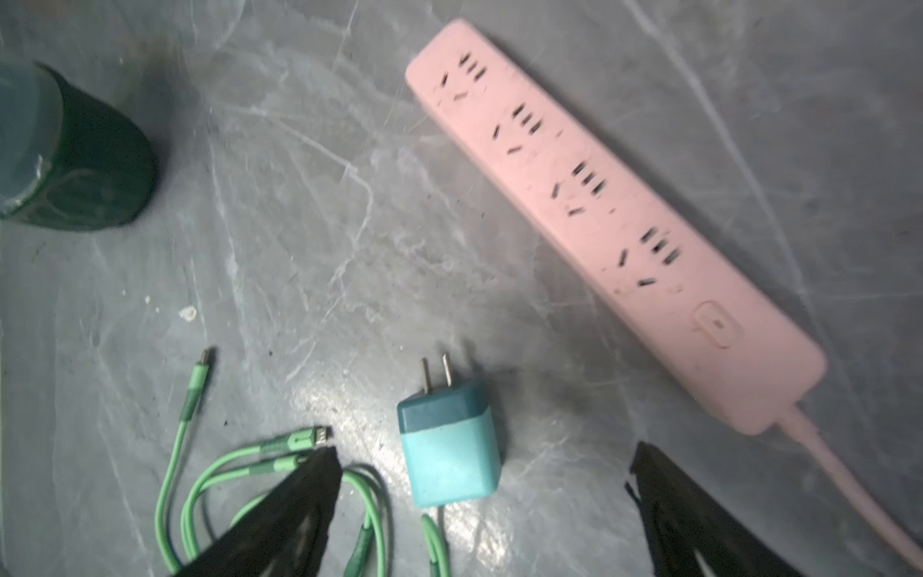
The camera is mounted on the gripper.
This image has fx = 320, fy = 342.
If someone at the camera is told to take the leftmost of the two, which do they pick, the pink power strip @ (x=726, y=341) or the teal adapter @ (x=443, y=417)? the teal adapter
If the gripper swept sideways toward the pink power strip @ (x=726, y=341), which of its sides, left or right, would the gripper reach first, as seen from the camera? left
